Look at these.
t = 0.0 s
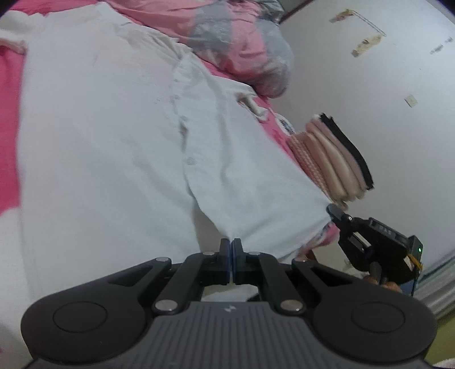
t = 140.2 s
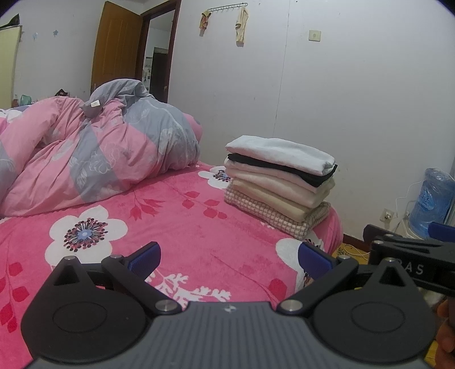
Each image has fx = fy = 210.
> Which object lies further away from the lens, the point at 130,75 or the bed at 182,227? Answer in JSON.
{"estimate": "point at 130,75"}
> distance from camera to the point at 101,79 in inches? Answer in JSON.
{"estimate_in": 69.9}
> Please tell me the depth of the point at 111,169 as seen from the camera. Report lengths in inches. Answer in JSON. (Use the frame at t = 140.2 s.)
{"estimate_in": 23.4}
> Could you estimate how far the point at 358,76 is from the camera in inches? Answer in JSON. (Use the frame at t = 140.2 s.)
{"estimate_in": 39.9}
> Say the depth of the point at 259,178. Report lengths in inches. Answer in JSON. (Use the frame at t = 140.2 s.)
{"estimate_in": 22.3}
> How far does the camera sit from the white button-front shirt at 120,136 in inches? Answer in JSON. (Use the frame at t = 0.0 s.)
{"estimate_in": 6.8}
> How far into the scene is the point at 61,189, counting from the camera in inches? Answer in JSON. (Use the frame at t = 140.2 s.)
{"estimate_in": 19.4}
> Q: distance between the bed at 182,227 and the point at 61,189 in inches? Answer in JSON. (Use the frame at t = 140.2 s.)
{"estimate_in": 15.7}
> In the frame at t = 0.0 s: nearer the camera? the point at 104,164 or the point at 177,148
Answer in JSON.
{"estimate": "point at 104,164"}
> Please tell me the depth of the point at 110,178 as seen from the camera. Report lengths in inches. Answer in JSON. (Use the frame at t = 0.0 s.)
{"estimate_in": 5.7}
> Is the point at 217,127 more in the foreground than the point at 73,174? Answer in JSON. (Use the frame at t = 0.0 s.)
{"estimate": false}
